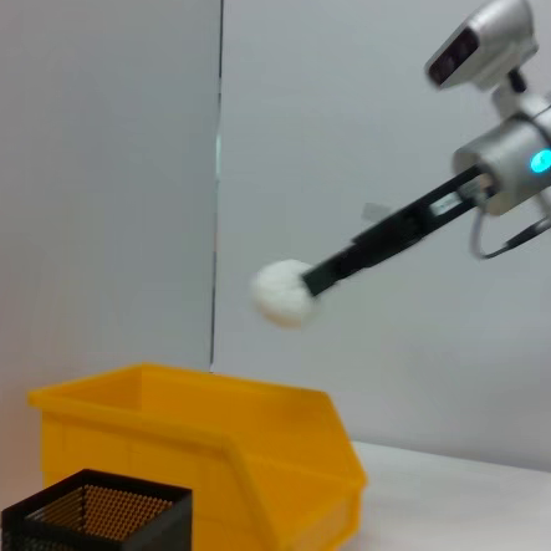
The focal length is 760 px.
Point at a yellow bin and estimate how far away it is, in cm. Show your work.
Pixel: (266, 460)
Edges: (42, 436), (362, 488)
Size in the image = sqrt((362 - 42)**2 + (488 - 436)**2) = 324 px
Real size ~ 23.8 cm
Depth = focal length * real size / size in the image = 760 * 23.8 / 324 = 55.8 cm
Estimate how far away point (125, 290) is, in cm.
76.5
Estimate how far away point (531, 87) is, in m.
0.801
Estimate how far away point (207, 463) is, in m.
0.485
